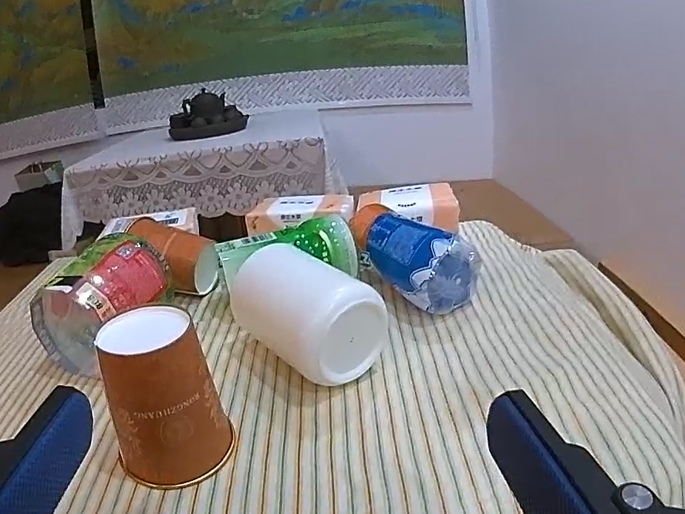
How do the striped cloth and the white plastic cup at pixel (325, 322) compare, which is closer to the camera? Of the striped cloth and the white plastic cup at pixel (325, 322), nearest the camera position is the striped cloth.
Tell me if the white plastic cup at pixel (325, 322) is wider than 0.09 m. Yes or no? no
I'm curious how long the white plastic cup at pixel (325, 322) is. At its longest, the white plastic cup at pixel (325, 322) measures roughly 0.114 m.
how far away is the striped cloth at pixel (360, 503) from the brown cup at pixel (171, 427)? The estimated distance from the striped cloth at pixel (360, 503) to the brown cup at pixel (171, 427) is 0.104 m.
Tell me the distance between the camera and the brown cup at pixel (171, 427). The camera sees the brown cup at pixel (171, 427) at a depth of 0.228 m.
